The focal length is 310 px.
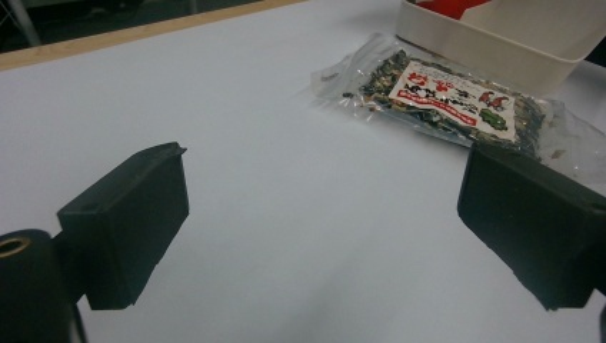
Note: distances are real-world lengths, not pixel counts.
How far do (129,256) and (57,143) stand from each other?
0.715 ft

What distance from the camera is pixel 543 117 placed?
32.1 centimetres

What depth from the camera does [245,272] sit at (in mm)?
176

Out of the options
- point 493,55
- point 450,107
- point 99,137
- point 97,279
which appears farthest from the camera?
point 493,55

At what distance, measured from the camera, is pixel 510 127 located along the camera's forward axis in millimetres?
292

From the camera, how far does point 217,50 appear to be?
0.351 m

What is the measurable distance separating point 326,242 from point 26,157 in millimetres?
212

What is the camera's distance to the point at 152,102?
0.272 metres

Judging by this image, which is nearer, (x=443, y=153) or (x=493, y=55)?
(x=443, y=153)

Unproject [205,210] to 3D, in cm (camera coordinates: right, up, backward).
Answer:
(-6.4, -2.5, -20.2)

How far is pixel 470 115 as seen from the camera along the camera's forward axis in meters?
0.298

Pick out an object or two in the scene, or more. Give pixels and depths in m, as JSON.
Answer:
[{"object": "seaweed packet", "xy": [450, 100], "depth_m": 0.310}, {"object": "box", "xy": [493, 43], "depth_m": 0.358}]

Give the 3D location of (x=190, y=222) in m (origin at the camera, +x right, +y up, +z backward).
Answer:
(-0.070, -0.032, -0.194)

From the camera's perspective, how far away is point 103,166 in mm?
215

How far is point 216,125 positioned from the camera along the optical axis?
0.263 meters

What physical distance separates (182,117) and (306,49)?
0.193 metres

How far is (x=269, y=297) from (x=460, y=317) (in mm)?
109

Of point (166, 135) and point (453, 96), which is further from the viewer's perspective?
point (453, 96)
